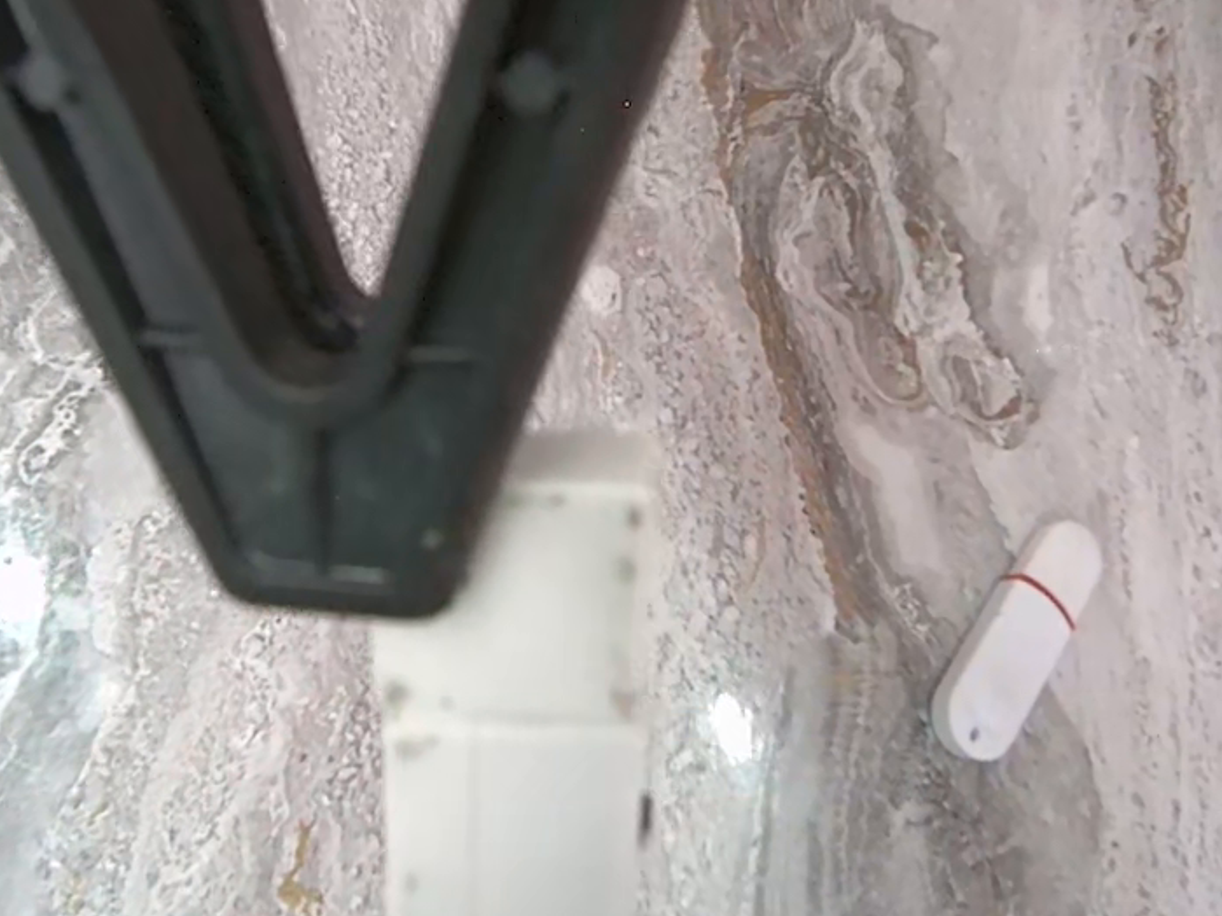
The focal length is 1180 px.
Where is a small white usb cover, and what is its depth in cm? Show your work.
Position in the image: (1035, 609)
Edge pixels: (955, 751), (1078, 525)
Apparent size = √((1078 − 955)² + (751 − 525)²) = 257 px
Real size ≈ 5.8 cm
Depth = focal length × real size / apparent size = 1180 × 5.8 / 257 = 26.6 cm
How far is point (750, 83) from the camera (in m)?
0.282
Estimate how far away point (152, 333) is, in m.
0.065
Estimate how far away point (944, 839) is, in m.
0.253
